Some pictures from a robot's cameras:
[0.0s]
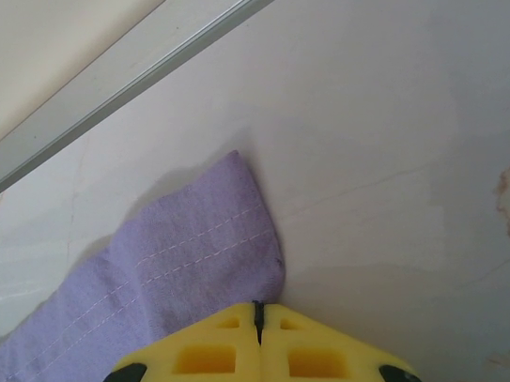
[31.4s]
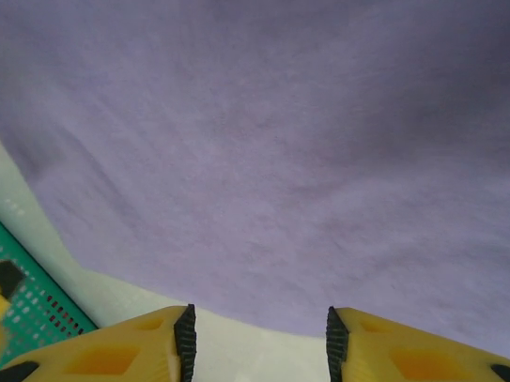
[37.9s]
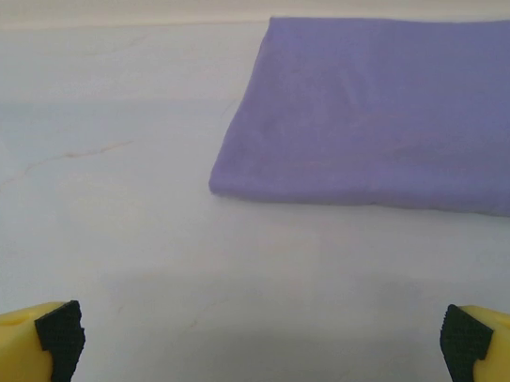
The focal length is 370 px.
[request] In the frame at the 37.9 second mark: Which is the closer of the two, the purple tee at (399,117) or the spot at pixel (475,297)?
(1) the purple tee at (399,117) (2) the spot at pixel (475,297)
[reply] (2) the spot at pixel (475,297)
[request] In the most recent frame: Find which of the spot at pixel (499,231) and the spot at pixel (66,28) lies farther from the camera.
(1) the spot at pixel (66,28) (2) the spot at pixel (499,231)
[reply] (1) the spot at pixel (66,28)
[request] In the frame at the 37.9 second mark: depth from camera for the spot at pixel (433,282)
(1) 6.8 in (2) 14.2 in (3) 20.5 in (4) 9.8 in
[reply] (1) 6.8 in
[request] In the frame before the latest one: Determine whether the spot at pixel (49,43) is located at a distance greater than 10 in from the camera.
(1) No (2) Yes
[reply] (1) No
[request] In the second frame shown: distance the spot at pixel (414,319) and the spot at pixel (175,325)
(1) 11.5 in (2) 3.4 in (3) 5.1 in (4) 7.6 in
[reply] (3) 5.1 in
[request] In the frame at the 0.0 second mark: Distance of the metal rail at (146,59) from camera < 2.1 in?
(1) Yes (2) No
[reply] (2) No
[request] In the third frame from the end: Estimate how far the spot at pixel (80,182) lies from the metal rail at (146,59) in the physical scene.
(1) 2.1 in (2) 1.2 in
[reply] (1) 2.1 in
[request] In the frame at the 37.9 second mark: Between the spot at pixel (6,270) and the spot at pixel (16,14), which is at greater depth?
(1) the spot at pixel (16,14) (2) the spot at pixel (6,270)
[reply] (1) the spot at pixel (16,14)
